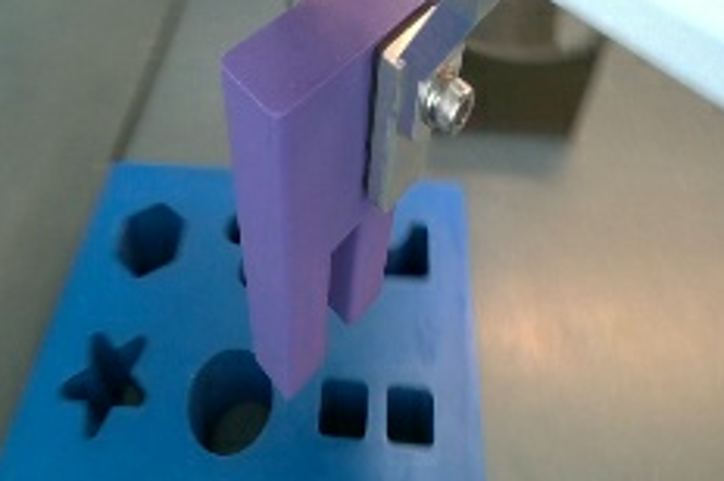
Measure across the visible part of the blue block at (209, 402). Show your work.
Actual size: about 22.9 cm
Endpoints: (23, 402), (479, 402)
Size in pixels = 479 - 23 = 456 px
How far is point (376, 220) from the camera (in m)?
0.173
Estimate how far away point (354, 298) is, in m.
0.194
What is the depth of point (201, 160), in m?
0.398
